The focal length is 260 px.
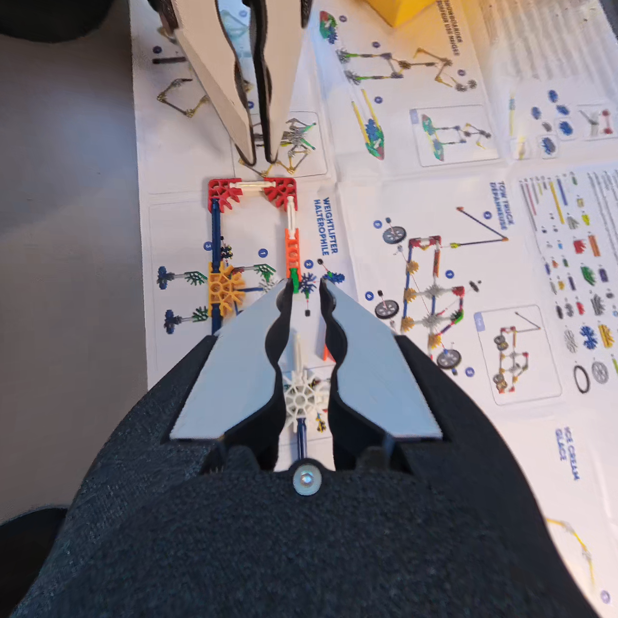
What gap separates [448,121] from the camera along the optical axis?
0.22m

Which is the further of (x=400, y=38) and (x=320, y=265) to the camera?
(x=400, y=38)

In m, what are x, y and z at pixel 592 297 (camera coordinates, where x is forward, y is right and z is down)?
(0.200, 0.217, -0.009)

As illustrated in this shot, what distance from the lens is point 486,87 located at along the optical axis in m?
0.23

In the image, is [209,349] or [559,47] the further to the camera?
[559,47]

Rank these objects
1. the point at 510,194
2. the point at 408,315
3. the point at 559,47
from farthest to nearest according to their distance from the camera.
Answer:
1. the point at 559,47
2. the point at 510,194
3. the point at 408,315

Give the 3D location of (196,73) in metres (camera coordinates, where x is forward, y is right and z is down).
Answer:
(0.137, -0.058, -0.122)

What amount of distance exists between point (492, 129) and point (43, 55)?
1.177 ft

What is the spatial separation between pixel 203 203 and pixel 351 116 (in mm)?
138

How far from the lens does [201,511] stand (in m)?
0.05

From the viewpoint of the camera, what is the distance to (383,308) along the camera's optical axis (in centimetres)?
18.9

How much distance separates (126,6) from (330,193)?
22.8 centimetres

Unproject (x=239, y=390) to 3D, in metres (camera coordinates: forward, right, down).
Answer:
(0.075, -0.020, 0.023)

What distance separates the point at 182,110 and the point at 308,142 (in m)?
0.10

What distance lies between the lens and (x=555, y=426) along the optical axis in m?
0.18

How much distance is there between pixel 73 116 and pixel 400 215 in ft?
0.83

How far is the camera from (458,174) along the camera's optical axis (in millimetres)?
210

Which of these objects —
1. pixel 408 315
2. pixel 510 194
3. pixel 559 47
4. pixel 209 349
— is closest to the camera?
pixel 209 349

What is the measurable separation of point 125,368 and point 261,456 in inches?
4.07

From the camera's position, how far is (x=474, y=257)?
0.20 metres

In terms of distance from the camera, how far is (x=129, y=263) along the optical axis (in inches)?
7.13

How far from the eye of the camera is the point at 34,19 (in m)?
0.19
